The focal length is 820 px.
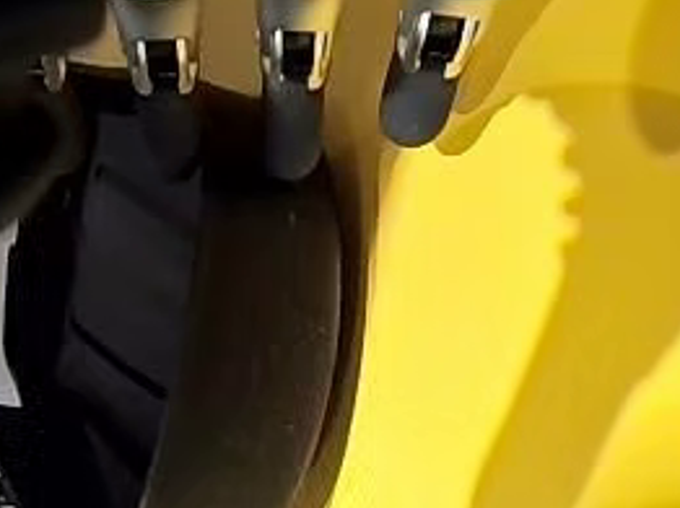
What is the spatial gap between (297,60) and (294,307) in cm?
7.9

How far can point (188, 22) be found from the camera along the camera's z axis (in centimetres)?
15.0

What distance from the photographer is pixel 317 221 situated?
0.220 meters

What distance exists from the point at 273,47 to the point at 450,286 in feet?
0.263

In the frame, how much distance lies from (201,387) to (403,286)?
0.196 ft

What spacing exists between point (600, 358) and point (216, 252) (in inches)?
3.54

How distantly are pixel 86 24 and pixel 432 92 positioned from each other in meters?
0.097

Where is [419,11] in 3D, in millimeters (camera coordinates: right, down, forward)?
(12, -38, 135)

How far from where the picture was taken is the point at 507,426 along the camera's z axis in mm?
190

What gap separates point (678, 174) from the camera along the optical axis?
6.24 inches

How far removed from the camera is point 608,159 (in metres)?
0.171

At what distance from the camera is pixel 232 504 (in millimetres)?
223

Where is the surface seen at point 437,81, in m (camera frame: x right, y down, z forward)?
(0.017, -0.030, 0.149)

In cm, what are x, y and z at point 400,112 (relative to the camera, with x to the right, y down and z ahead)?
(1.1, -2.7, 15.9)

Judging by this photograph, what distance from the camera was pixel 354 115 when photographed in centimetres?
23.4

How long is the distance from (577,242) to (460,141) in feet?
0.139

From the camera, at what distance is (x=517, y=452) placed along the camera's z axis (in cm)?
18.7

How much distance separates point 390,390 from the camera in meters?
0.225
